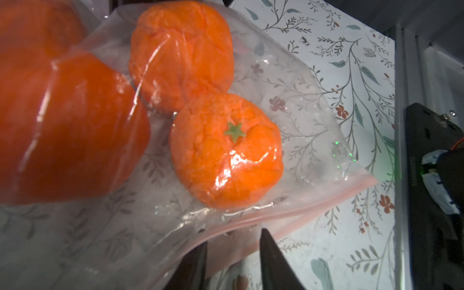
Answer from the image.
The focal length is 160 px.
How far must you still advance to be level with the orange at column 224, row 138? 13 millimeters
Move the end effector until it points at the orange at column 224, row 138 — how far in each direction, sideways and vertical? 4 millimeters left and 53 millimeters up
